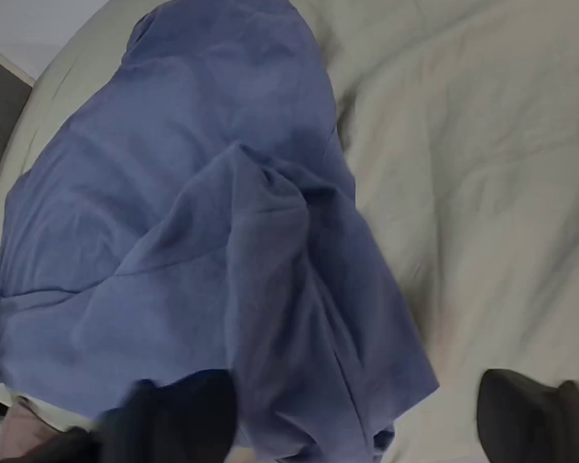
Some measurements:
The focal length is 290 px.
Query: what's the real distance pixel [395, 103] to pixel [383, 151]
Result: 1.5 in
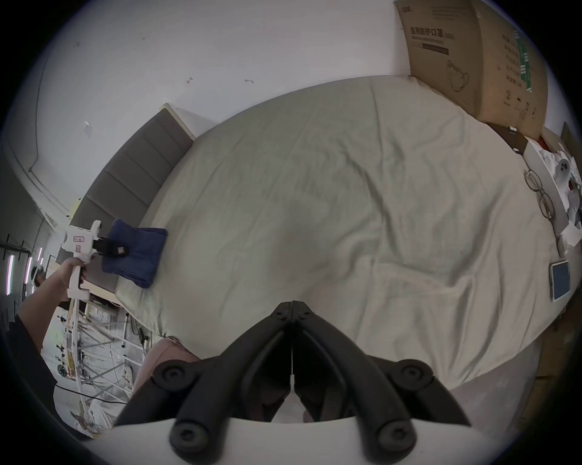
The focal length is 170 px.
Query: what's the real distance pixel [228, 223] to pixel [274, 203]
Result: 4.4 in
